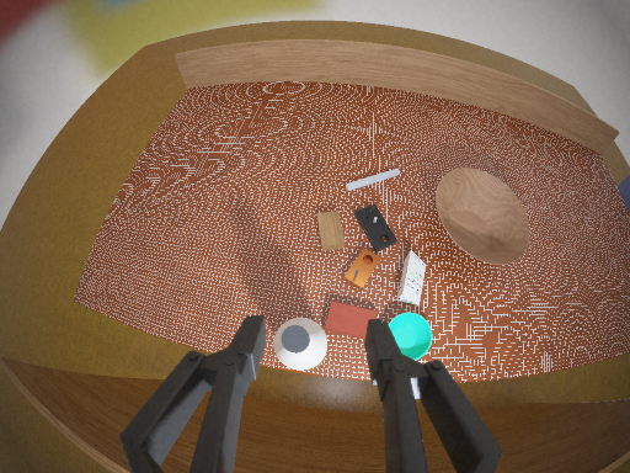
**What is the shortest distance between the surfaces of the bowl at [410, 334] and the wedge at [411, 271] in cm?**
About 3 cm.

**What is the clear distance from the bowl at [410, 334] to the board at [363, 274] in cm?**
About 8 cm.

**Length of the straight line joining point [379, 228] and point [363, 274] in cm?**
About 11 cm.

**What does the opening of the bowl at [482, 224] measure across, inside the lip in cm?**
About 23 cm.

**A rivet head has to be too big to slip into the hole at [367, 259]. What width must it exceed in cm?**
About 2 cm.

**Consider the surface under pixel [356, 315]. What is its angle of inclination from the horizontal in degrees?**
About 0 degrees.

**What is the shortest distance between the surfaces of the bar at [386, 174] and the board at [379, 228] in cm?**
About 6 cm.

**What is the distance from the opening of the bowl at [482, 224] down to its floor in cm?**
About 8 cm.

